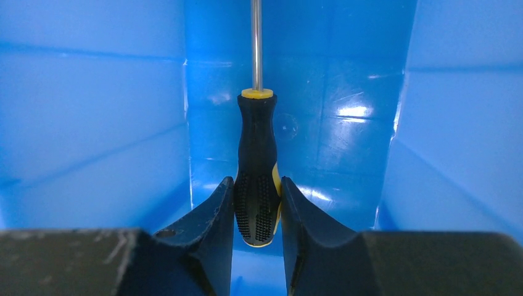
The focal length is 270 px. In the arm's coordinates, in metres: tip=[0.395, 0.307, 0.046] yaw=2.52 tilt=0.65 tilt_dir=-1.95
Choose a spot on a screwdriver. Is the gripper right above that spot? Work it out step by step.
Screwdriver: at (258, 182)
Going straight down, the gripper lands at: (259, 182)
Error right in the picture ~ 0.004 m
Error up in the picture ~ 0.009 m
Picture right, in the arm's axes = (cos(yaw), sin(yaw)) = (cos(2.52), sin(2.52)) = (-0.813, 0.582)
Picture up, in the arm's axes = (-sin(yaw), cos(yaw)) = (-0.582, -0.813)
Move = error right * picture right + error up * picture up = 0.004 * (-0.813, 0.582) + 0.009 * (-0.582, -0.813) = (-0.008, -0.005) m
New position = tip + move = (0.395, 0.307) + (-0.008, -0.005) = (0.387, 0.302) m
Length of the move = sqrt((-0.008)**2 + (-0.005)**2) = 0.009 m
Lined up (within 0.02 m)? 0.009 < 0.02, so yes
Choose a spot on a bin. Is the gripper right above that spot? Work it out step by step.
Bin: at (395, 73)
Going straight down, the gripper lands at: (259, 182)
Error right in the picture ~ 0.071 m
Error up in the picture ~ 0.058 m
Picture right, in the arm's axes = (cos(yaw), sin(yaw)) = (cos(2.52), sin(2.52)) = (-0.813, 0.582)
Picture up, in the arm's axes = (-sin(yaw), cos(yaw)) = (-0.582, -0.813)
Move = error right * picture right + error up * picture up = 0.071 * (-0.813, 0.582) + 0.058 * (-0.582, -0.813) = (-0.091, -0.006) m
New position = tip + move = (0.395, 0.307) + (-0.091, -0.006) = (0.304, 0.301) m
Length of the move = sqrt((-0.091)**2 + (-0.006)**2) = 0.091 m
Lined up (within 0.02 m)? 0.091 >= 0.02, so no
